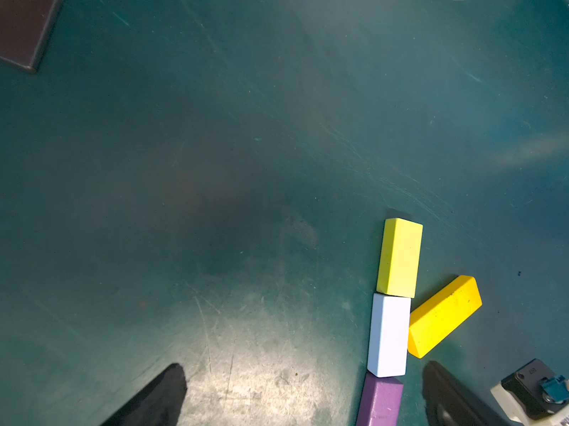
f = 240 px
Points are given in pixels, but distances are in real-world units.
- the spot at <232, 354>–the spot at <318, 378> distance: 69 millimetres
- lens-to-spot at <424, 256> distance: 212 millimetres
- the spot at <68, 245>-the spot at <536, 176> closer to camera: the spot at <68, 245>
- the spot at <318, 378> camera depth: 175 millimetres
